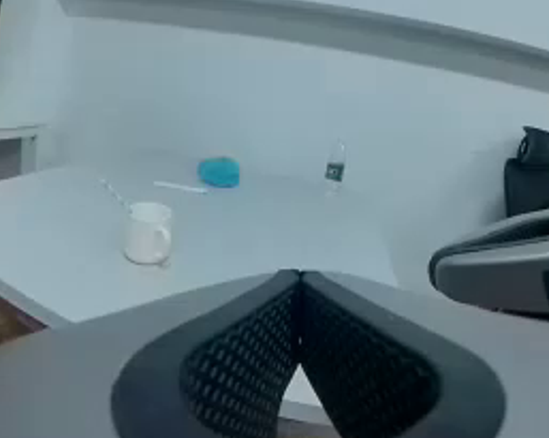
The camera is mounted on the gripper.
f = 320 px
Of the point at (453, 257) and the point at (227, 13), nearest the camera position is the point at (453, 257).
From the lens, the point at (428, 251) is about one hundred forty-seven centimetres away.
In this image, the depth of the point at (280, 101) is roughly one hundred thirty-four centimetres.
As the crow flies, the point at (453, 257) to the point at (193, 22) is one hundred fifty-two centimetres.
In camera coordinates, the point at (24, 45) has a depth of one hundred twenty-nine centimetres.
As the crow flies, the point at (428, 251) to the point at (280, 101) is ninety-eight centimetres.
In this image, the depth of the point at (193, 22) is roughly one hundred twenty-eight centimetres.
